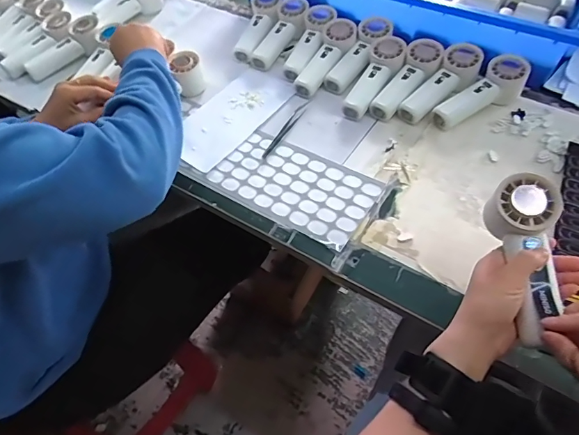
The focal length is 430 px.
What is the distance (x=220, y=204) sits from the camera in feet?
1.964

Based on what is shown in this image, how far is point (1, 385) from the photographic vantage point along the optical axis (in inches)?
21.11

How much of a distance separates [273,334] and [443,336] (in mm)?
939

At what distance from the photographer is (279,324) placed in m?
1.298

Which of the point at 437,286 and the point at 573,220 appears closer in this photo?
the point at 437,286

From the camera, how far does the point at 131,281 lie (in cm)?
98.3

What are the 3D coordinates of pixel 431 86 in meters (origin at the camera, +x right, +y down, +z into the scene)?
(0.231, -0.213, 0.701)

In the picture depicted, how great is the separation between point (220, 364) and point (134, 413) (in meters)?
0.253

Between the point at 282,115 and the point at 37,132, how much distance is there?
0.391 m

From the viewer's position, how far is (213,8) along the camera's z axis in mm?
912

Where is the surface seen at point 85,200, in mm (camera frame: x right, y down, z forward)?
(-196, -16, 415)

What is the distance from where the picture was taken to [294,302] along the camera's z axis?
1191mm

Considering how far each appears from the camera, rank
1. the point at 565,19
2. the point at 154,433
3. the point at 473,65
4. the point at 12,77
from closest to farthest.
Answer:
the point at 473,65 → the point at 12,77 → the point at 565,19 → the point at 154,433

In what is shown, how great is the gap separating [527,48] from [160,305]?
916mm

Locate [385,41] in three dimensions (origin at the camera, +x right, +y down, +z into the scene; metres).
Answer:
(0.164, -0.299, 0.734)

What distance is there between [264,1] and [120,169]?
596mm

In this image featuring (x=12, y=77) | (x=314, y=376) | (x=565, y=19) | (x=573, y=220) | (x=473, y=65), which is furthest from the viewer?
(x=314, y=376)

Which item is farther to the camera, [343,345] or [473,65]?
[343,345]

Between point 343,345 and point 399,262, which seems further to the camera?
point 343,345

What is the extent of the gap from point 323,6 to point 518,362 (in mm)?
675

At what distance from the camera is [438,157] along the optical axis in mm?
650

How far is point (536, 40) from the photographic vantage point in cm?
72.5

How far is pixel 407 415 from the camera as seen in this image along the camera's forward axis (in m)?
0.379
